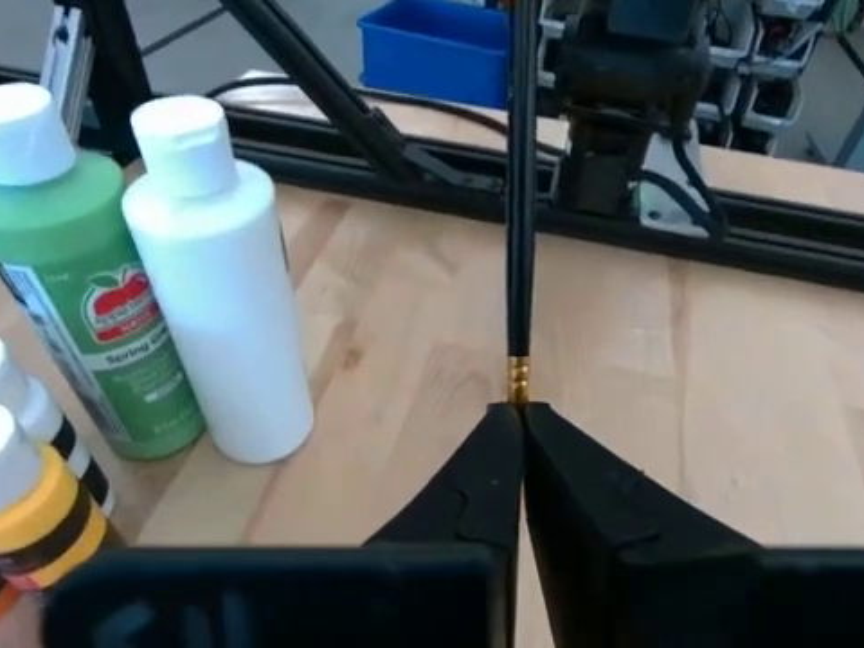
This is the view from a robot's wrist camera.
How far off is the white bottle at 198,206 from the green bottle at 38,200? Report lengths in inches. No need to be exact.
My estimate is 2 inches.
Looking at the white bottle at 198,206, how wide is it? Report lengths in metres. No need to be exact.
About 0.05 metres.
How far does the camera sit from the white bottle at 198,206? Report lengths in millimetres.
About 187 millimetres.
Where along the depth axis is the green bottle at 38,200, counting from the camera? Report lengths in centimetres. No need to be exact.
I'd estimate 18 centimetres.
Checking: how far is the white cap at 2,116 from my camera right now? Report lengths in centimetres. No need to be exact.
Around 17 centimetres.
